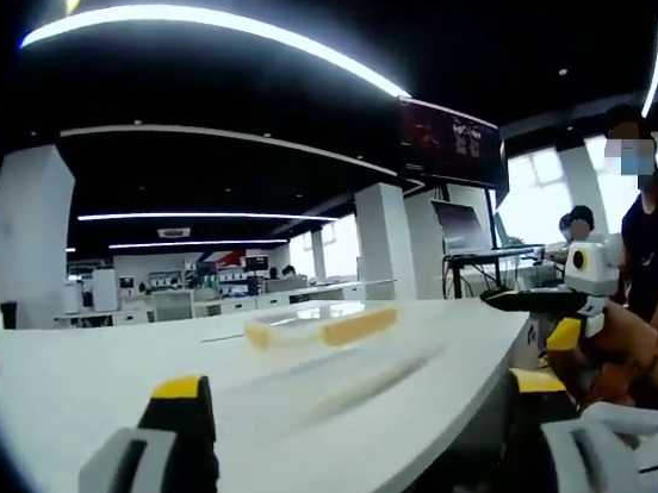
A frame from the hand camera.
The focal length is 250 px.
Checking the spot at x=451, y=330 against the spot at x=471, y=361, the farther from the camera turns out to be the spot at x=451, y=330.
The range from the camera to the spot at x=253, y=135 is 284 centimeters.
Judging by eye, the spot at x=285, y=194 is 509 centimeters from the camera.
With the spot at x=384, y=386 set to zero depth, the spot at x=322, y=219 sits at 571 centimeters.
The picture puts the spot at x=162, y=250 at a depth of 582 centimeters.
